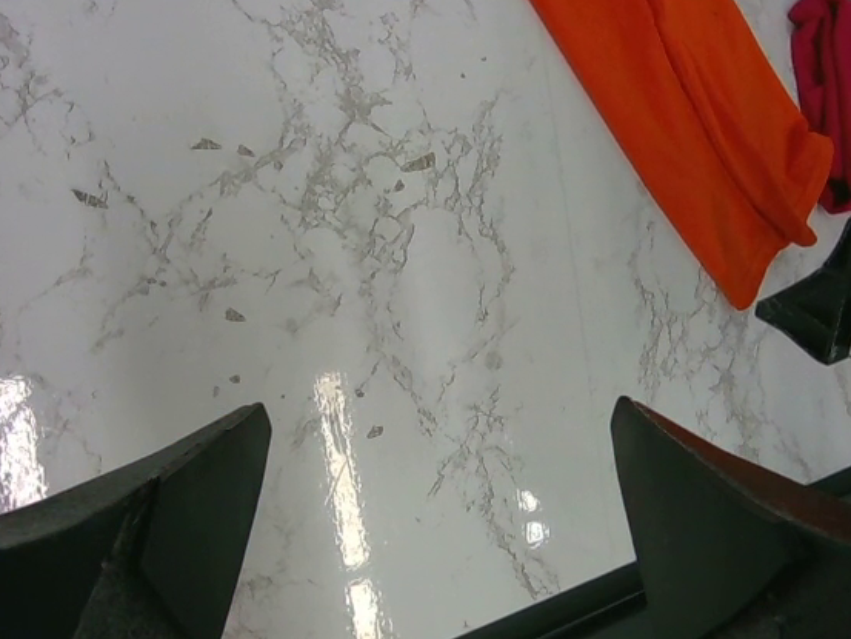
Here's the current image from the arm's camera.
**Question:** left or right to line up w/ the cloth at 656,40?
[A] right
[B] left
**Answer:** A

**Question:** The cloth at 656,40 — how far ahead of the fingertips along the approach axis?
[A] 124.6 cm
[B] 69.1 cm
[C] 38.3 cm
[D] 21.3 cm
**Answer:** C

